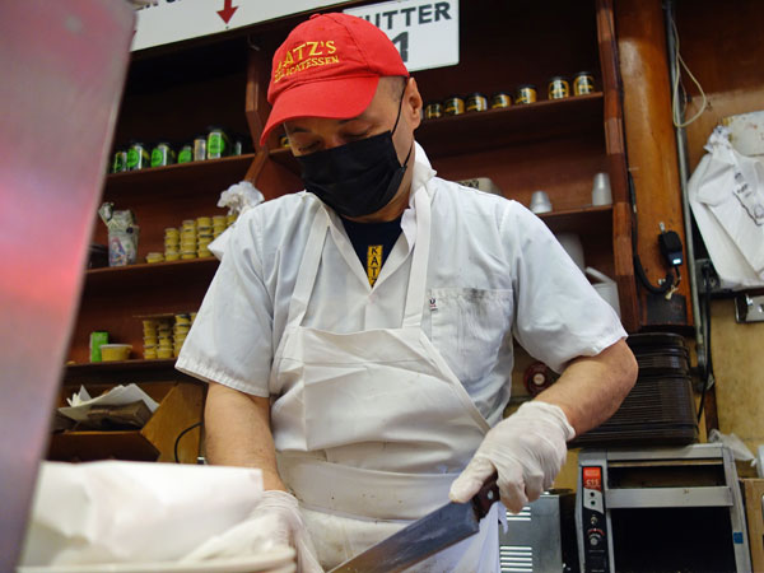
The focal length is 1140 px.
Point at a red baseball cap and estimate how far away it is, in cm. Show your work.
Position in the image: (329, 69)
Opposite edges: (260, 136), (387, 37)
Size in the image = √((387 − 260)² + (136 − 37)²) = 161 px
Physical size ≈ 22.9 cm
Depth = focal length × physical size / size in the image = 1140 × 22.9 / 161 = 162.1 cm
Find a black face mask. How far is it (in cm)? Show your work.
Position in the image: (355, 173)
Opposite edges: (306, 187), (410, 155)
Size in the image = √((410 − 306)² + (187 − 155)²) = 109 px
Physical size ≈ 15.9 cm
Depth = focal length × physical size / size in the image = 1140 × 15.9 / 109 = 166.3 cm
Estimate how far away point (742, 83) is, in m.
2.85
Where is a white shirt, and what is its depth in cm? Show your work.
Position in the image: (459, 302)
Opposite edges: (206, 294), (592, 290)
Size in the image = √((592 − 206)² + (294 − 290)²) = 386 px
Physical size ≈ 56.7 cm
Depth = focal length × physical size / size in the image = 1140 × 56.7 / 386 = 167.5 cm
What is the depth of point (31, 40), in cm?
85.5
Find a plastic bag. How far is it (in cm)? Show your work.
Position in the image: (237, 206)
Opposite edges: (213, 254), (248, 182)
Size in the image = √((248 − 213)² + (254 − 182)²) = 80 px
Physical size ≈ 19.8 cm
Depth = focal length × physical size / size in the image = 1140 × 19.8 / 80 = 282.1 cm
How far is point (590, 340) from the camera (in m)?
1.61
